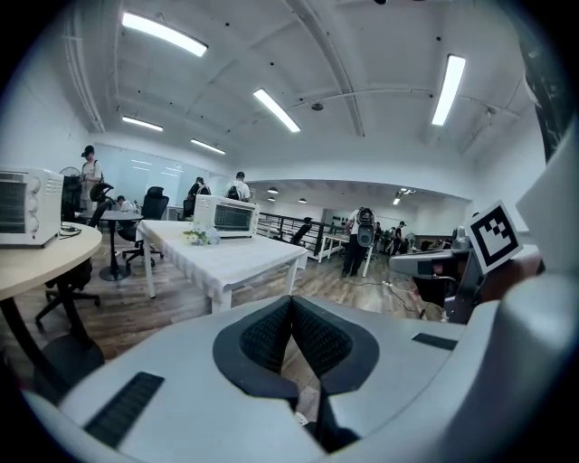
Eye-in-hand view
What is the distance between the camera and the surface at <376, 264>? Roughly is fine. Use a full sentence. -> As far as I can tell, the surface at <376, 264> is 4.5 m from the camera.
Pick the farther one: the surface at <244, 133> or the surface at <324, 138>. Use a full sentence. -> Ranking the surface at <244, 133> and the surface at <324, 138> by depth, the farther comes out as the surface at <244, 133>.
How far away from the viewer does the surface at <327, 162> sit? Roughly is fine. Use a full sentence. -> Along the camera's viewing axis, the surface at <327, 162> is 3.8 m out.
Is the camera more than 0.5 m away from the surface at <242, 233>? True or false? -> True.
How far do you reckon the surface at <242, 233> is from the surface at <175, 176>? Roughly is fine. Use a full sentence. -> As the crow flies, the surface at <242, 233> to the surface at <175, 176> is 5.4 m.
How far off is the surface at <175, 176> from whoever took this picture? Roughly is fine. Use a full sentence. -> In this image, the depth of the surface at <175, 176> is roughly 4.1 m.
I want to know how far the surface at <311, 194> is from the camera. Roughly is fine. Use a full sentence. -> The surface at <311, 194> has a depth from the camera of 6.1 m.
